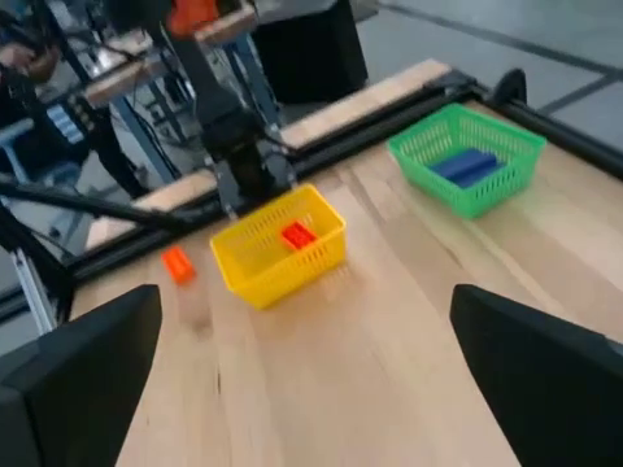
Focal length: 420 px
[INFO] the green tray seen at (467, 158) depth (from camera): 550 mm
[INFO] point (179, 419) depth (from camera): 429 mm
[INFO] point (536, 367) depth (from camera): 82 mm
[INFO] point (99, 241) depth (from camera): 720 mm
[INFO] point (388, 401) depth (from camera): 379 mm
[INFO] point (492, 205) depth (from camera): 505 mm
